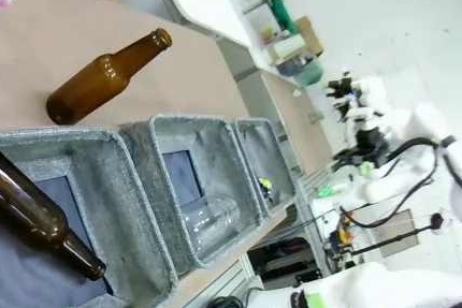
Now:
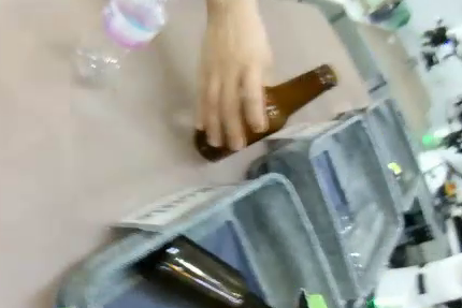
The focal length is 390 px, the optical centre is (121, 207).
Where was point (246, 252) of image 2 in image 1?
[81, 209]
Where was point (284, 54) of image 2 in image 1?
[162, 65]
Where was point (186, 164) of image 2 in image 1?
[32, 119]
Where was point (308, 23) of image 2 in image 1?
[199, 49]
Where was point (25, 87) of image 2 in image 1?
out of view
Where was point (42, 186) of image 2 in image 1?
out of view
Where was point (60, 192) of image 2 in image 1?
out of view
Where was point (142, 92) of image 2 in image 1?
[5, 56]
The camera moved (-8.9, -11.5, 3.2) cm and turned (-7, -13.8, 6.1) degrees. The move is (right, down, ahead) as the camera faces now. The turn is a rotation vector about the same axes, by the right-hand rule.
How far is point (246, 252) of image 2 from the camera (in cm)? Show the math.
Match in image 1: (81, 209)
Lens distortion: too large to triangulate
Depth by eye ~ 46.0 cm
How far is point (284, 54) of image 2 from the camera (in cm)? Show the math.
Match in image 1: (162, 65)
Lens distortion: too large to triangulate
Depth by eye ~ 69.0 cm
